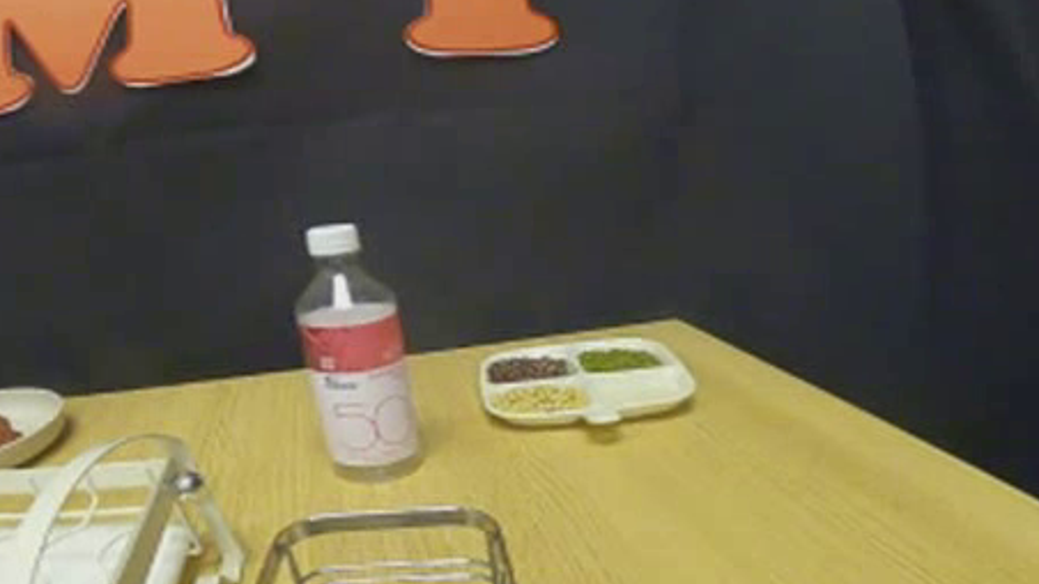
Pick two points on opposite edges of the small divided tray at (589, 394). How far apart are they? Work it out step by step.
True size ≈ 15.9 cm
Opposite edges: (480, 393), (691, 372)
Size in pixels = √((691 − 480)² + (393 − 372)²) = 212 px
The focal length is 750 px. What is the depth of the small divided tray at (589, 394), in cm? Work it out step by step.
Depth = focal length × true size ÷ size in pixels = 750 × 15.9 ÷ 212 = 56.2 cm
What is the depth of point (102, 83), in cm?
63.6
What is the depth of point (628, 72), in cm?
70.7
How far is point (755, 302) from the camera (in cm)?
81.0
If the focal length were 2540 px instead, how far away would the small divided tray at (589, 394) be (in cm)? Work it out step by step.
Depth = focal length × true size ÷ size in pixels = 2540 × 15.9 ÷ 212 = 190.5 cm
